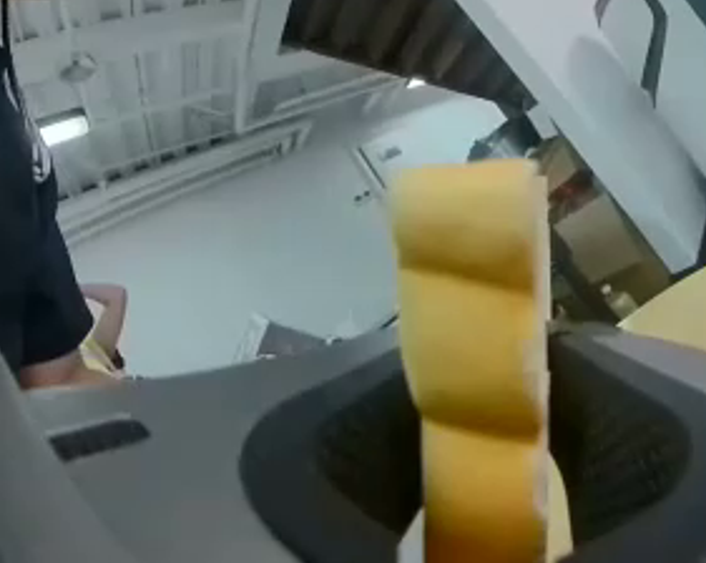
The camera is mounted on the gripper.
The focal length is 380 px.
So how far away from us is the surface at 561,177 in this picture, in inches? about 58.2 in
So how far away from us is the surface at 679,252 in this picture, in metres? about 0.910 m
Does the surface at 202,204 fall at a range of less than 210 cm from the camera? no
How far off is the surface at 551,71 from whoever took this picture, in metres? about 0.924 m
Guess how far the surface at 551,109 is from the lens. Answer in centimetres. about 97.9 cm
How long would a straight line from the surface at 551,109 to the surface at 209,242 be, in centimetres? about 300.7 cm
